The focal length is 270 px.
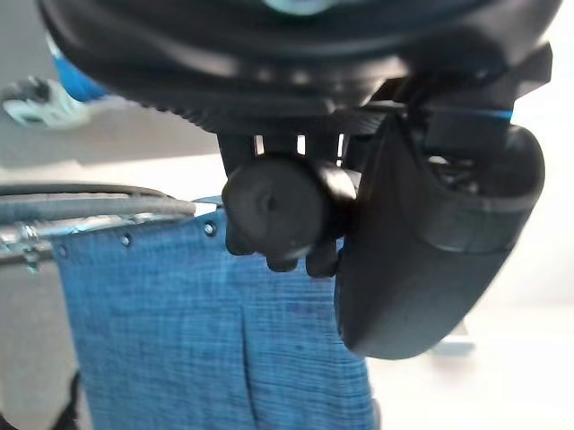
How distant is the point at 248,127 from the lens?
8.2 cm

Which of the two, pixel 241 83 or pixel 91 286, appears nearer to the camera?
pixel 241 83

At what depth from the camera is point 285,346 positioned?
0.21 m

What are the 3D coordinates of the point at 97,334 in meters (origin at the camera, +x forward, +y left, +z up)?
(0.288, 0.215, -0.114)

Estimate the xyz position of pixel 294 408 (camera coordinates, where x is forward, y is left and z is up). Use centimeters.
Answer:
(20.5, 0.5, -13.7)

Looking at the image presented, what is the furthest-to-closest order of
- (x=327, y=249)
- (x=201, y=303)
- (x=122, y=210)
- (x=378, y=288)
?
(x=201, y=303) → (x=122, y=210) → (x=327, y=249) → (x=378, y=288)

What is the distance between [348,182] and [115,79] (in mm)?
66

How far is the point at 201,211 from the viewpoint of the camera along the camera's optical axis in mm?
226

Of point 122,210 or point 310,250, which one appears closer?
point 310,250

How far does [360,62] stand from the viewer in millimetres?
47

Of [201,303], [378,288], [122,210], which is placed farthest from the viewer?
[201,303]

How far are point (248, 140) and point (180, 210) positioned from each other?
0.13 meters

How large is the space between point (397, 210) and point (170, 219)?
0.20 m

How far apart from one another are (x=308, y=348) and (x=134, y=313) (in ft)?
0.58

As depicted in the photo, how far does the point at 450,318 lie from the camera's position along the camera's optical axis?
2.86 inches

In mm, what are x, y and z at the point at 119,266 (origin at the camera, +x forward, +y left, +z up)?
(268, 178, -40)

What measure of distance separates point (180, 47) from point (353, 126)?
5.4cm

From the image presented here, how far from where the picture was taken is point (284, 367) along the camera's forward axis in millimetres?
207

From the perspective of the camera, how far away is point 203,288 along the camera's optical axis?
23.3 centimetres

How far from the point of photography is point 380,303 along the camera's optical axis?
7.5cm

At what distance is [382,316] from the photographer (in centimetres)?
7.7

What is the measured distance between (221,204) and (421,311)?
18.5 centimetres

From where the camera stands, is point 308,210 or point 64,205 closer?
point 308,210
